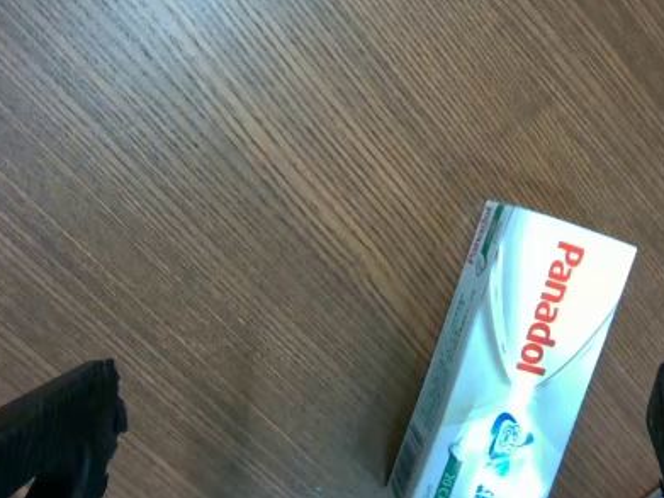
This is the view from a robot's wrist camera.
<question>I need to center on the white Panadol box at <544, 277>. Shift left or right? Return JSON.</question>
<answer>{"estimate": "right"}</answer>
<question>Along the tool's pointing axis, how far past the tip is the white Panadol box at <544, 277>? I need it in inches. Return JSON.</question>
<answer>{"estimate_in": 3.4}</answer>
